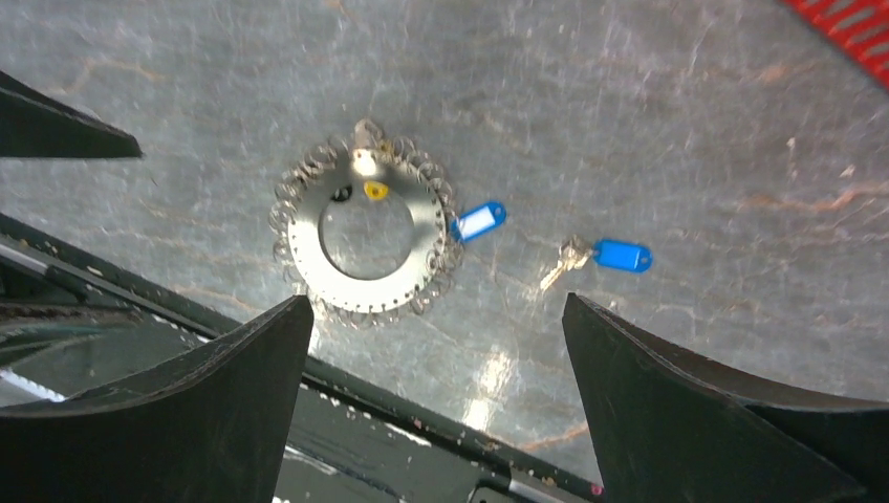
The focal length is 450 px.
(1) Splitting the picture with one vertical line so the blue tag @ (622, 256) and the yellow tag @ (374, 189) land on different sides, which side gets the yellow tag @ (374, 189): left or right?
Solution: Left.
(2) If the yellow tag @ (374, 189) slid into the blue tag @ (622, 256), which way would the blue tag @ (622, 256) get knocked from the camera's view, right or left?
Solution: Right.
